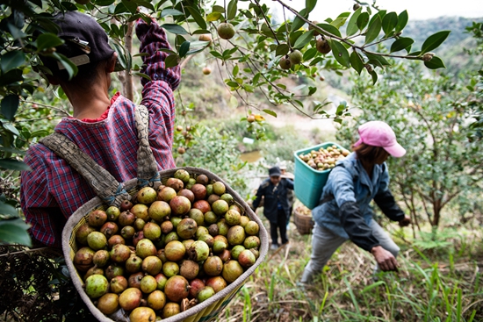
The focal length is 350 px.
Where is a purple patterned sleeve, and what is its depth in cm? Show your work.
Location: (155, 55)
Edges: (143, 20), (172, 89)
Apparent span = √((172 − 143)² + (89 − 20)²) = 75 px
Physical span ≈ 25.2 cm
Distance = focal length × physical span / apparent span = 350 × 25.2 / 75 = 117.6 cm
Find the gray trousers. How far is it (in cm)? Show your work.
Location: (334, 243)
Edges: (310, 256), (388, 234)
Apparent span = √((388 − 310)² + (256 − 234)²) = 81 px
Physical span ≈ 45.7 cm
Distance = focal length × physical span / apparent span = 350 × 45.7 / 81 = 197.5 cm
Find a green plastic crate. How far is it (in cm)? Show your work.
Location: (310, 177)
Edges: (306, 206), (316, 146)
Apparent span = √((316 − 306)² + (206 − 146)²) = 61 px
Physical span ≈ 35.1 cm
Distance = focal length × physical span / apparent span = 350 × 35.1 / 61 = 201.4 cm
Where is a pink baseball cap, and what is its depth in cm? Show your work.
Location: (380, 138)
Edges: (359, 126), (405, 152)
Apparent span = √((405 − 359)² + (152 − 126)²) = 53 px
Physical span ≈ 25.4 cm
Distance = focal length × physical span / apparent span = 350 × 25.4 / 53 = 167.7 cm
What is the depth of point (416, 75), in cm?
279.2
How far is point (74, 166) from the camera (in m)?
0.912
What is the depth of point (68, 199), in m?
0.928
